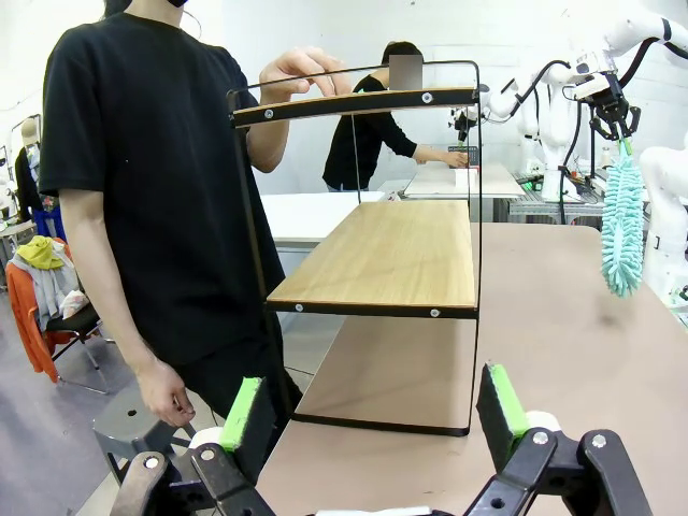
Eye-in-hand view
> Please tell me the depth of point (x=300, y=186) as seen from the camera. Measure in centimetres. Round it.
261 cm.
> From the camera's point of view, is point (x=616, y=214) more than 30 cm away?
Yep.
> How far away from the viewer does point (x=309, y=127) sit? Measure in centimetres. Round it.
274 cm.
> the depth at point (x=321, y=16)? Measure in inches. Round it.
113 in.
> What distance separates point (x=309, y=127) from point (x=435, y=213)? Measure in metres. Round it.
2.43 m.
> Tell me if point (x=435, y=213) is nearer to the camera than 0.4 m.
Nope.
